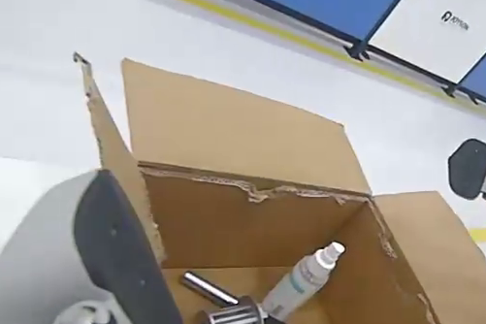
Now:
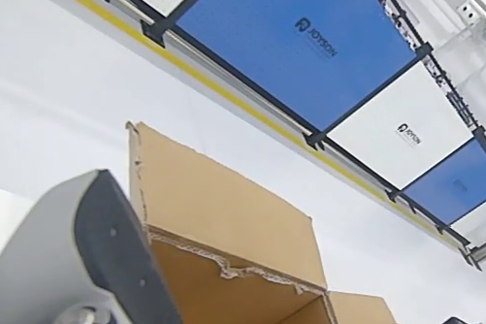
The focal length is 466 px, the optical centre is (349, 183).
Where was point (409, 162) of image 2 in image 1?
[461, 51]
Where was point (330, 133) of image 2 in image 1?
[371, 40]
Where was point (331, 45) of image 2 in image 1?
out of view
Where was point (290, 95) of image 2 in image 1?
[322, 9]
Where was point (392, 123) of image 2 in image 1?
[434, 14]
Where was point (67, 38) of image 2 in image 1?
[85, 5]
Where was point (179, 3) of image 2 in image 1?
out of view
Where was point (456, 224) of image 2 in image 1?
out of view
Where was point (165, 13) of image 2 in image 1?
out of view
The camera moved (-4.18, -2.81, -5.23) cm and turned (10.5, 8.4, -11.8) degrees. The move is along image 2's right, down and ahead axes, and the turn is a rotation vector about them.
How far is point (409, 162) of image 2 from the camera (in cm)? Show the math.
Same point in image 1: (461, 51)
Lens distortion: small
Without the rotation = (461, 51) rotated by (-10.5, -8.4, 11.8) degrees = (403, 159)
Parallax in x = 403 - 409 = -6 px, too small to triangulate
Depth: about 426.8 cm
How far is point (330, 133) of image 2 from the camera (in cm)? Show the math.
Same point in image 1: (371, 40)
Lens distortion: small
Without the rotation = (371, 40) rotated by (-10.5, -8.4, 11.8) degrees = (322, 129)
Parallax in x = 322 - 330 = -8 px, too small to triangulate
Depth: about 357.2 cm
